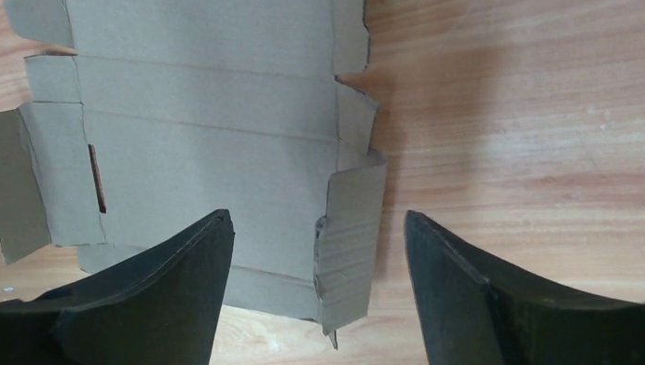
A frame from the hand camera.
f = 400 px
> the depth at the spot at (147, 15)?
6.6 inches
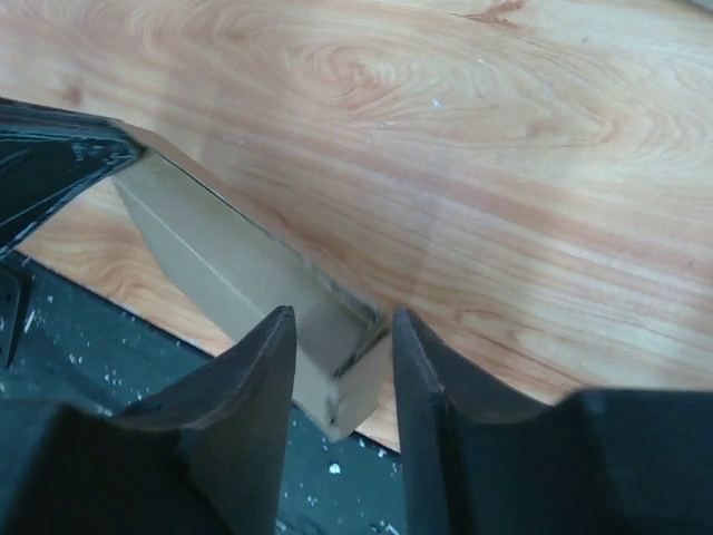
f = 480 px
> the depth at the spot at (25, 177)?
6.8 inches
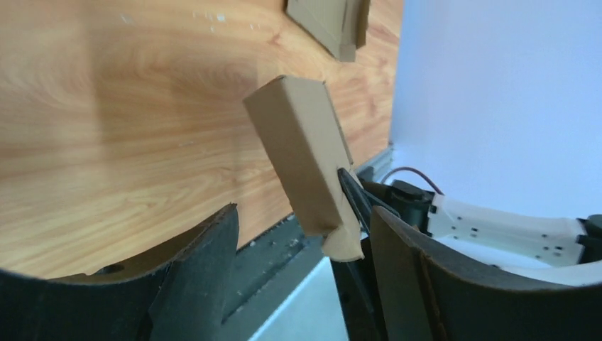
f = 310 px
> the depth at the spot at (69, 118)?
6.4 inches
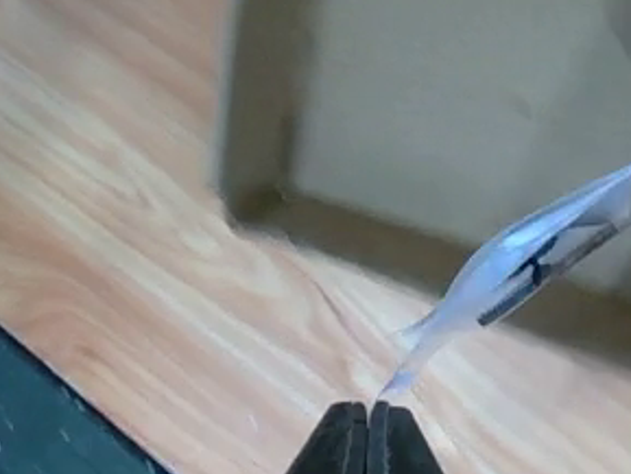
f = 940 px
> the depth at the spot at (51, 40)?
12.4 inches
